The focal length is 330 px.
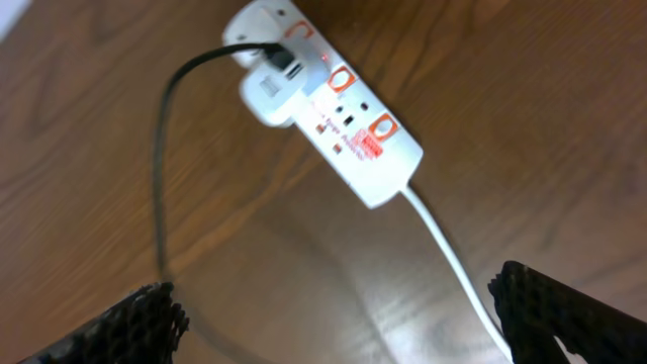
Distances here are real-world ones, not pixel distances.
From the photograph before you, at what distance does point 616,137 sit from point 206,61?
363mm

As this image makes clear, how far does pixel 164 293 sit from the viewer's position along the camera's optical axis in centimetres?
8.9

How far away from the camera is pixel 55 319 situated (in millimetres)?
392

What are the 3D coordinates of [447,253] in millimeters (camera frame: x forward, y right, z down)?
(287, 111, 64)

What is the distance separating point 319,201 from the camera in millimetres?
311

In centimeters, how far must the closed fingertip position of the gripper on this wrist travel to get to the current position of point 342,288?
22.9

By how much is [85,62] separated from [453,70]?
1.246 feet

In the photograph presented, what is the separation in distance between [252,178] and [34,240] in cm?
29.2

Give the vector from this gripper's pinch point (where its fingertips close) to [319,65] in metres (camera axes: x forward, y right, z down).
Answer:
(0.159, 0.000, -0.124)

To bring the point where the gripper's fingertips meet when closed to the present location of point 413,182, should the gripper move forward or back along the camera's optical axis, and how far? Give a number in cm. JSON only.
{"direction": "forward", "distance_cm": 19.7}

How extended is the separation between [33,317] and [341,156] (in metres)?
0.431

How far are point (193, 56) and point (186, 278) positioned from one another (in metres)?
0.231

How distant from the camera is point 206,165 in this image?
33.4cm

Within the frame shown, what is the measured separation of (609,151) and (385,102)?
0.593 feet

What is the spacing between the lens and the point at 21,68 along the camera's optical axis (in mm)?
373

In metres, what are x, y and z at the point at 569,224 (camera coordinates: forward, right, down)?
(0.268, 0.206, 0.037)

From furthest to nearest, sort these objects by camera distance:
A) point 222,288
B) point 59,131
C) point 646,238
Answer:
point 59,131 > point 222,288 > point 646,238

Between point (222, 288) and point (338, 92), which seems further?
point (222, 288)

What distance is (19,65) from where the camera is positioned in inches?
14.69

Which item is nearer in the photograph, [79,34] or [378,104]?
[378,104]

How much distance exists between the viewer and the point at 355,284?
310mm

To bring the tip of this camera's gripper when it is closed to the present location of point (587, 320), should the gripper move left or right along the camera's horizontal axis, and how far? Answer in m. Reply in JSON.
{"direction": "right", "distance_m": 0.053}

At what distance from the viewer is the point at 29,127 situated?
0.377 metres

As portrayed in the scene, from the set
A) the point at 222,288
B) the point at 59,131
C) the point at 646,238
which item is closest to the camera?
the point at 646,238

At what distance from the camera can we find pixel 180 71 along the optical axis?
330mm

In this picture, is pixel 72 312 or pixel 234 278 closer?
pixel 234 278

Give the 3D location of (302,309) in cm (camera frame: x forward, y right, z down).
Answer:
(32.3, -1.7, 12.8)
